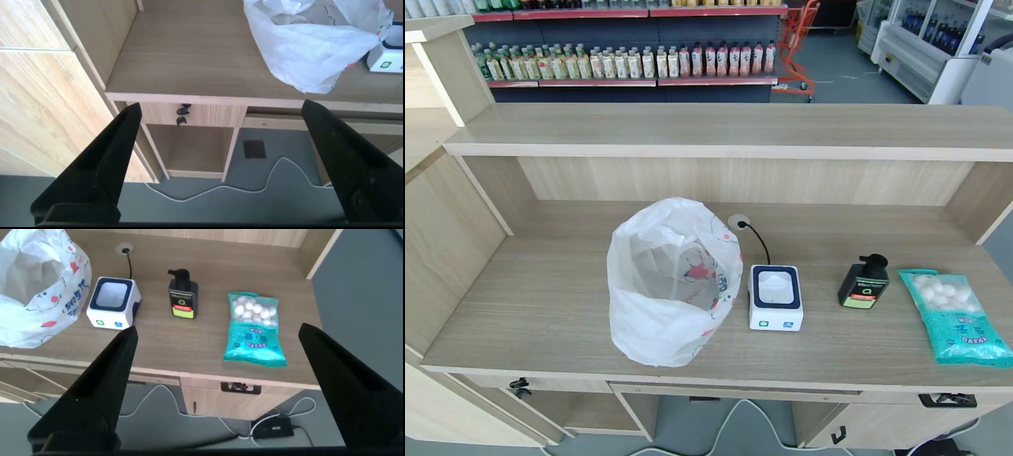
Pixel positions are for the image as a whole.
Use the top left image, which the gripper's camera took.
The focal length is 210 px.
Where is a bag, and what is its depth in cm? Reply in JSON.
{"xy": [315, 44], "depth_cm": 39.5}
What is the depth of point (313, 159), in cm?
112.9
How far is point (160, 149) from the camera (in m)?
0.794
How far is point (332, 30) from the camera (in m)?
0.383
